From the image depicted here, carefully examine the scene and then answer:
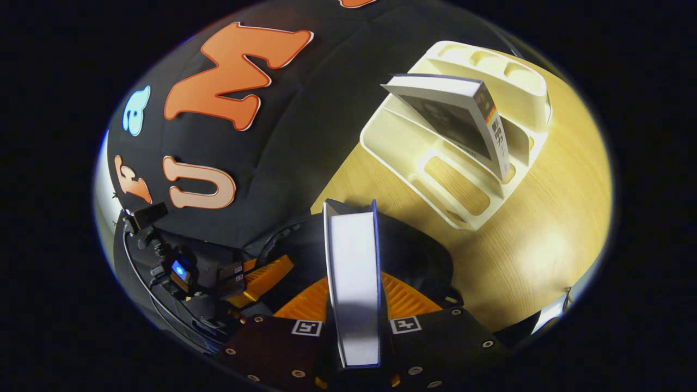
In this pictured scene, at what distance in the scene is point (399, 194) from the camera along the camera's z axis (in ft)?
1.43

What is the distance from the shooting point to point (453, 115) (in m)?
0.16

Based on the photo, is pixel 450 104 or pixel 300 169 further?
pixel 300 169

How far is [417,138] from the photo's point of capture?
32.1 centimetres

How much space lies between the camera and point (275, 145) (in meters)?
0.47

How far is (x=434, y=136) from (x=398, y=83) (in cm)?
19.2

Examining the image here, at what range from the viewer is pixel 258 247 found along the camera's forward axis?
86.8 cm

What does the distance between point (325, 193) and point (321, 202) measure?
0.06 meters

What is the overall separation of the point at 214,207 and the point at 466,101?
800mm

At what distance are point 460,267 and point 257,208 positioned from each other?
0.74 meters

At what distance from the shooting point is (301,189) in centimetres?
70.2

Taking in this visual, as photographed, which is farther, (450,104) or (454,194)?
(454,194)

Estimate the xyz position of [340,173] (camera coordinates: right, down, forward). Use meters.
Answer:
(-0.037, -0.120, 0.683)

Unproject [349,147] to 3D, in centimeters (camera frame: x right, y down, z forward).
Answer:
(-0.1, -22.2, 62.0)

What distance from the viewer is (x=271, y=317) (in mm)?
66

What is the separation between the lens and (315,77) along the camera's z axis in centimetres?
33.7

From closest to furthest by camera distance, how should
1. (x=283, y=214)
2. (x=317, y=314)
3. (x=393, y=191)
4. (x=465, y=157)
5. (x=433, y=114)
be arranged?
(x=317, y=314) < (x=433, y=114) < (x=465, y=157) < (x=393, y=191) < (x=283, y=214)

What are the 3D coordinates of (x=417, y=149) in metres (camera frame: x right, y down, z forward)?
(0.146, -0.123, 0.345)

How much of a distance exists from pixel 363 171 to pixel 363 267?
1.597 ft

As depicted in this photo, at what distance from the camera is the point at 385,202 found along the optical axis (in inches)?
18.62

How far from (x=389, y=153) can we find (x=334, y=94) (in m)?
0.28

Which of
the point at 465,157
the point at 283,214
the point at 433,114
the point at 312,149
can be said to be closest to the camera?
the point at 433,114

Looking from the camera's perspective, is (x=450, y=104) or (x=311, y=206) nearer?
(x=450, y=104)
